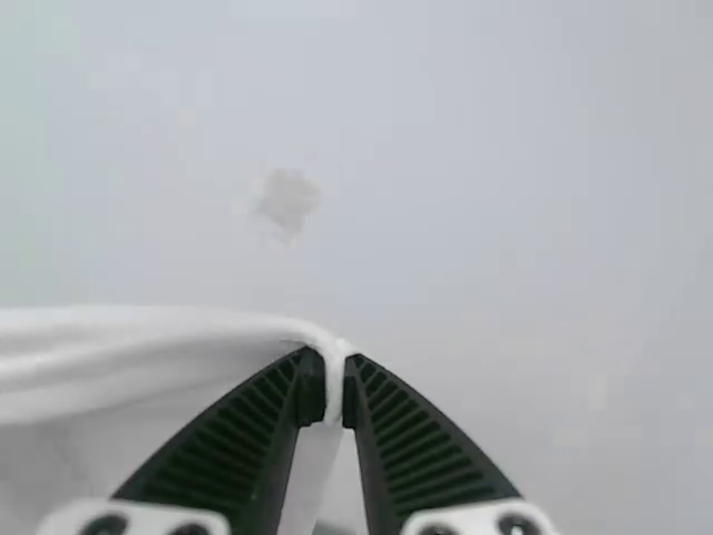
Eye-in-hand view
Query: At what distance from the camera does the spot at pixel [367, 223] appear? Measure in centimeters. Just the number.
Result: 48.5
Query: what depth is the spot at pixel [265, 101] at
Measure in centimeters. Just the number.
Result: 48.4
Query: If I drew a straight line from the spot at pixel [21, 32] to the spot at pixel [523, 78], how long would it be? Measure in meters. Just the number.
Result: 0.491
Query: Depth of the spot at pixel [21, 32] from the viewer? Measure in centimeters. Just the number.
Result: 49.5
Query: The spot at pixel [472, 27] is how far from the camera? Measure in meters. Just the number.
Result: 0.464
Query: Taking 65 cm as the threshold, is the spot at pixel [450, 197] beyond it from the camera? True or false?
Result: False
